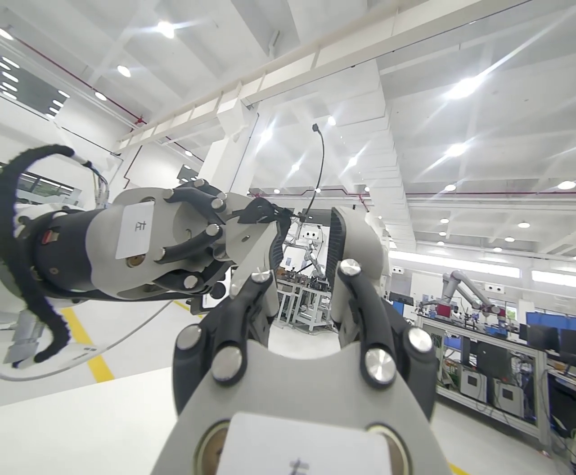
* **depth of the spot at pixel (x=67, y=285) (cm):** 12.3
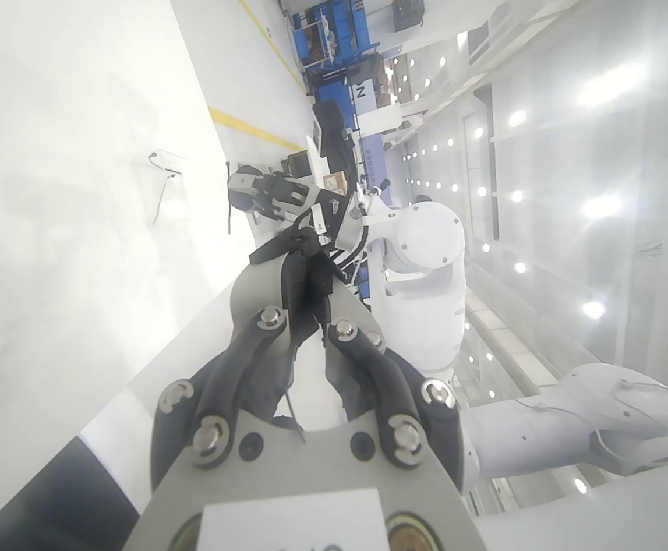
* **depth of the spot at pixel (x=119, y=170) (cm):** 28.2
